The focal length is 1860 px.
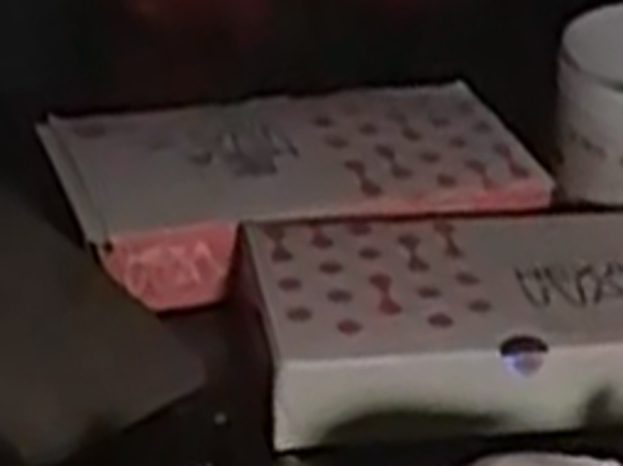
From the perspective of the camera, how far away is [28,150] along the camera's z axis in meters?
0.649

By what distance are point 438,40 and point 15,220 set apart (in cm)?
33.7

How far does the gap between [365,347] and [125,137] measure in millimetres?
149

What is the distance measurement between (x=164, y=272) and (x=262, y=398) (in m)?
0.054

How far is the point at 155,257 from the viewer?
0.574 m

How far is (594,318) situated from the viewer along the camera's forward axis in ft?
1.766

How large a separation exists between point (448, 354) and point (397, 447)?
3.1 centimetres

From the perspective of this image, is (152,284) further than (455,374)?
Yes

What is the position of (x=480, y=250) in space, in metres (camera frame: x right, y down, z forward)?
(0.052, 0.005, 0.570)

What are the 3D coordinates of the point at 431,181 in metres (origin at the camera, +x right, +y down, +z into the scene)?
(0.039, -0.017, 0.606)

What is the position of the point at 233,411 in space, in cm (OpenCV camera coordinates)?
(-2.3, 5.2, 54.7)

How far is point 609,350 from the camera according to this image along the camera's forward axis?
53.1 centimetres

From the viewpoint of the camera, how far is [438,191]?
1.974ft

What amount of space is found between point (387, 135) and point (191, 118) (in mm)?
73

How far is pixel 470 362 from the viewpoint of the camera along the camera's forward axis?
0.524 m

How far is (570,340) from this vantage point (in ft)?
1.738

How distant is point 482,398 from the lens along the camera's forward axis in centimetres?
52.7

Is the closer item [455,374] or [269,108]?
[455,374]

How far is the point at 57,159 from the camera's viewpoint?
0.649m

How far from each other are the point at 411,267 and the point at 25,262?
0.118m
